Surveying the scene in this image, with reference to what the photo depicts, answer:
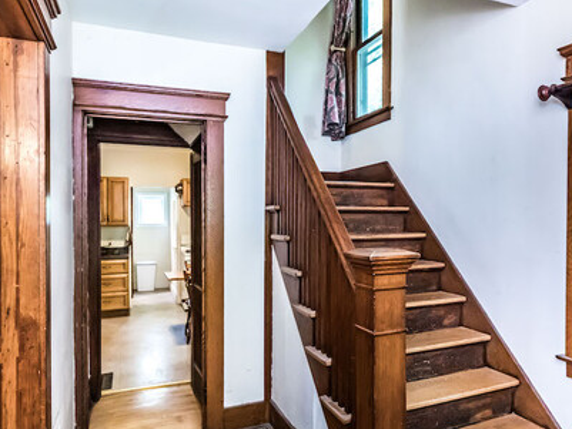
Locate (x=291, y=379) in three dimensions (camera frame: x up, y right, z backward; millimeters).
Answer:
(-1027, 40, -2621)

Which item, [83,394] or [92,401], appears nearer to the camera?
[83,394]

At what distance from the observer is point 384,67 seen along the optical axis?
3.27 m

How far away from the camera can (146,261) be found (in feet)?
27.0

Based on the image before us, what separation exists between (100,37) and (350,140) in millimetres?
2116

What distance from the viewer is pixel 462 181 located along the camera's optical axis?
8.11ft

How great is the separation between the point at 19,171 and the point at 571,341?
7.62 ft

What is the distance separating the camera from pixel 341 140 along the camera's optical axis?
3973 mm

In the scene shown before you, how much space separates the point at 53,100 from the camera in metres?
1.87

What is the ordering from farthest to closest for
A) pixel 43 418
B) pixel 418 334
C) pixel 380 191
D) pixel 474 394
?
pixel 380 191
pixel 418 334
pixel 474 394
pixel 43 418

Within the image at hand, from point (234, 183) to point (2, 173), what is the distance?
1.54 metres

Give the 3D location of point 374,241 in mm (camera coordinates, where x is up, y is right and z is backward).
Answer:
(-169, 552, -2604)

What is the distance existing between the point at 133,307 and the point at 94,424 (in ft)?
13.9

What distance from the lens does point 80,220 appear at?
8.38 ft

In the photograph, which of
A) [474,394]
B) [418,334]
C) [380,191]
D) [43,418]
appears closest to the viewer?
[43,418]

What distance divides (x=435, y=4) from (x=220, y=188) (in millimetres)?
1838

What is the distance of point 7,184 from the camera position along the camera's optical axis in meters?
1.51

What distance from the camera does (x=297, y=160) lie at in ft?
7.81

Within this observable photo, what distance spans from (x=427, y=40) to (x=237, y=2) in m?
1.32

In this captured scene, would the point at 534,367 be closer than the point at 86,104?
Yes

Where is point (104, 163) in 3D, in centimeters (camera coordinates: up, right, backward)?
(87, -307, -740)

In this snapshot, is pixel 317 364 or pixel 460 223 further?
pixel 460 223

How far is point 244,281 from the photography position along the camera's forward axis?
294 centimetres
